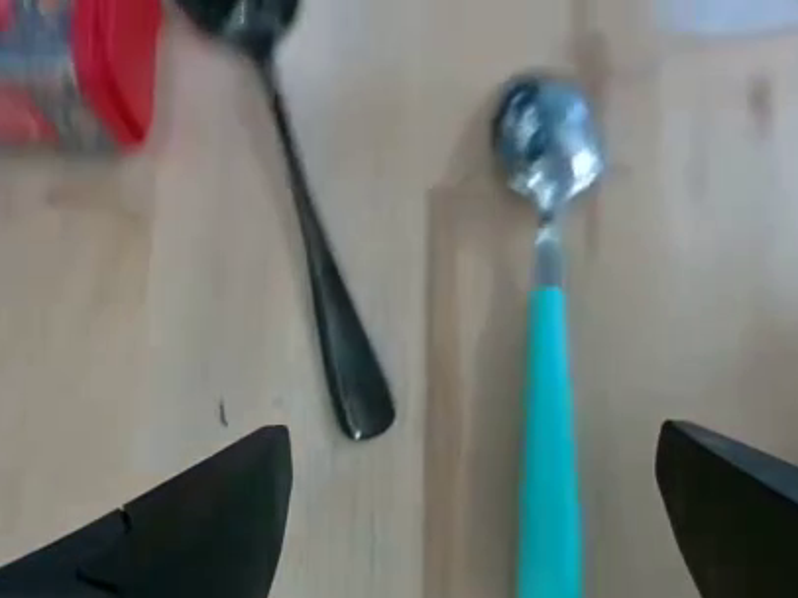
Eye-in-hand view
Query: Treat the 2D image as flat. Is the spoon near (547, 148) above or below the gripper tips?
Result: above
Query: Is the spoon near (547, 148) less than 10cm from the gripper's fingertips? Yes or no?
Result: no
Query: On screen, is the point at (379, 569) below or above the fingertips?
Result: below
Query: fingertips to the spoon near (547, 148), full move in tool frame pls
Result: 3.0cm to the right, 4.4cm up, 13.2cm forward
